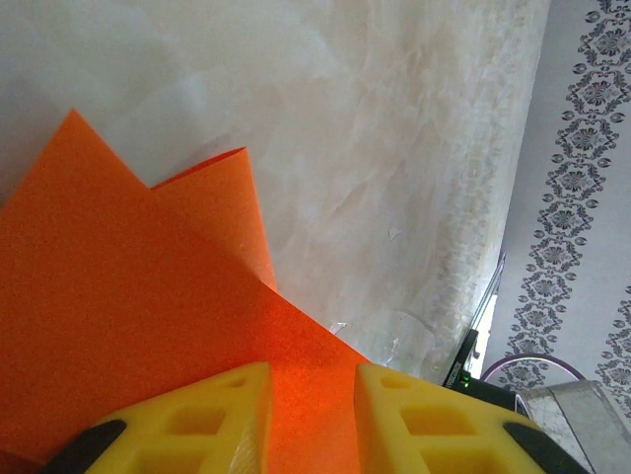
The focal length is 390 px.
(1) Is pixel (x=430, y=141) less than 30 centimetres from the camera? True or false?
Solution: true
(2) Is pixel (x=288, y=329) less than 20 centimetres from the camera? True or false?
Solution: true
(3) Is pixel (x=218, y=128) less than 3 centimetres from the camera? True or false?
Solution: false
